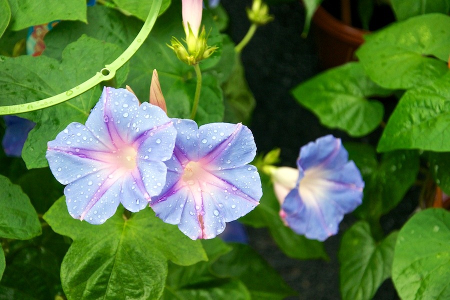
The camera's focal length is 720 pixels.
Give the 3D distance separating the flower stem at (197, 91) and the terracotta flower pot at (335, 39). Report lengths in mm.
298 mm
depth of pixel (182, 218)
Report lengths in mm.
407 mm
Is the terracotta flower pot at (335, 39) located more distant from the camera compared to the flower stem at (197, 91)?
yes
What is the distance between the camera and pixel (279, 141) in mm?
797 mm
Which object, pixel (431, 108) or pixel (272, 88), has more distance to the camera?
pixel (272, 88)
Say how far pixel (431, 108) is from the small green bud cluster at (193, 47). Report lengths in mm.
165 mm
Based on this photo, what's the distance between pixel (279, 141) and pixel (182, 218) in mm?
402 mm
